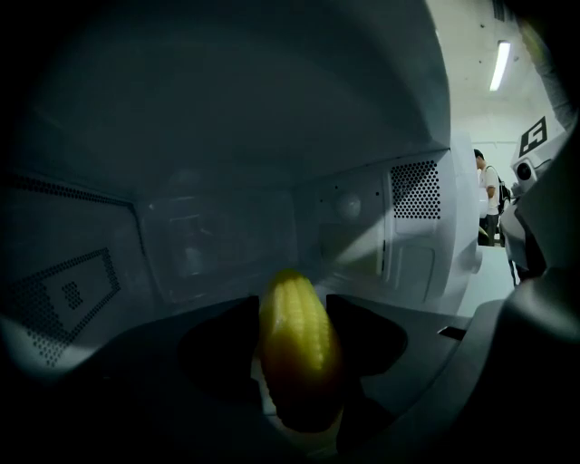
viewer distance to pixel <333, 198> ... 19.7 cm.
depth of pixel <247, 233> ... 23.7 cm.
pixel <263, 205> minus pixel <346, 169> depth ... 8.4 cm.
pixel <323, 218> camera depth ... 22.1 cm.
measured depth of pixel <288, 198> ... 28.4 cm.
pixel <338, 208> depth value ... 19.4 cm.
true distance pixel <333, 198> to pixel <247, 233> ... 15.6 cm.
